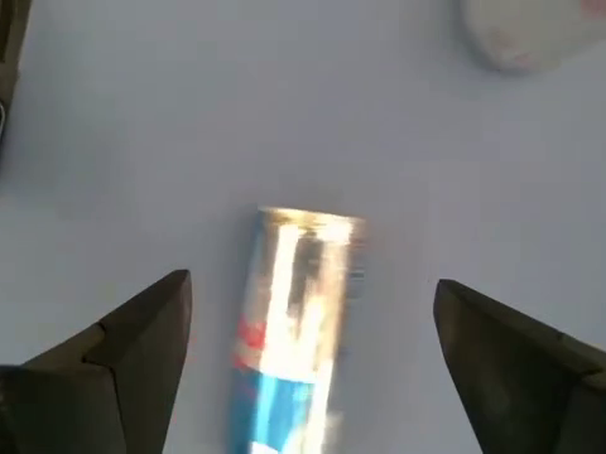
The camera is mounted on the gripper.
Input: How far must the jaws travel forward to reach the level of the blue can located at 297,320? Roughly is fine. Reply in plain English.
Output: Measured along the approach axis, the fingertips are short of the blue can located at 297,320 by 0.04 meters.
